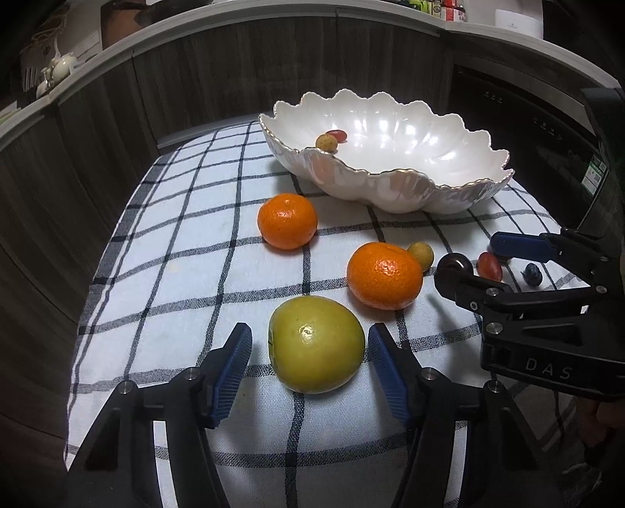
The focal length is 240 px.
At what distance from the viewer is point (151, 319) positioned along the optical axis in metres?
0.143

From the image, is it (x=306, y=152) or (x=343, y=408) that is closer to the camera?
(x=343, y=408)

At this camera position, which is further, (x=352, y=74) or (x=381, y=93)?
(x=352, y=74)

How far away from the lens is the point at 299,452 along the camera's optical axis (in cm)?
9.4

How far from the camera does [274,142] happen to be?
175 millimetres

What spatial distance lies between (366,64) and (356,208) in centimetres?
64.3

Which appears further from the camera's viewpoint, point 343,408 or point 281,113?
point 281,113

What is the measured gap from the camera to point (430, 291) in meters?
0.153

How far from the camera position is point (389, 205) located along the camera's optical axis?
0.165 m

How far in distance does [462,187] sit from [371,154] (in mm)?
169

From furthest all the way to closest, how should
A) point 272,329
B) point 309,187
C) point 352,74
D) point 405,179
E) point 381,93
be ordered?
point 352,74, point 381,93, point 309,187, point 405,179, point 272,329

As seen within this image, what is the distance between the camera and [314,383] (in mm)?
91

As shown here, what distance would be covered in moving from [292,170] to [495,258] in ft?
0.614

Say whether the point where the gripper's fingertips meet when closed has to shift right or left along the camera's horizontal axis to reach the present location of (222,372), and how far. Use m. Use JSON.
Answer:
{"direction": "left", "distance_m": 0.032}

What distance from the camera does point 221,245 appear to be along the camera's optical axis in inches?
7.39

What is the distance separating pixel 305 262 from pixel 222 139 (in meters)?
0.305

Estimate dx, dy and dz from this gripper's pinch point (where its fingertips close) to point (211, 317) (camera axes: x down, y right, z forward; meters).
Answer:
(-0.001, -0.064, 0.015)

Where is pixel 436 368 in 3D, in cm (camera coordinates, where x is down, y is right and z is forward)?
(6.0, 7.5, 11.8)

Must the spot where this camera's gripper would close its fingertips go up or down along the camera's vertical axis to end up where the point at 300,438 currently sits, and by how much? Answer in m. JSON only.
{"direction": "down", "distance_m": 0.053}

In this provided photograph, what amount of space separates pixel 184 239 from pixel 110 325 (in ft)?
0.331

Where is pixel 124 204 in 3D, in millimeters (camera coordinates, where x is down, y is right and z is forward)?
(-237, -719, 706)

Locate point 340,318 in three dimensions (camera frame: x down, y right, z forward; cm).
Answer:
(2.3, 1.3, 10.1)

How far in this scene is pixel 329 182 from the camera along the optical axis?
168 mm

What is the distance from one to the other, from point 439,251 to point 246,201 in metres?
0.184

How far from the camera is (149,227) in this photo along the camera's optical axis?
207mm

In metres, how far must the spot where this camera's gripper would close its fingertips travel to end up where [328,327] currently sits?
0.037

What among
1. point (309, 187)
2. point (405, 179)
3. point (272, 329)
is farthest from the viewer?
point (309, 187)
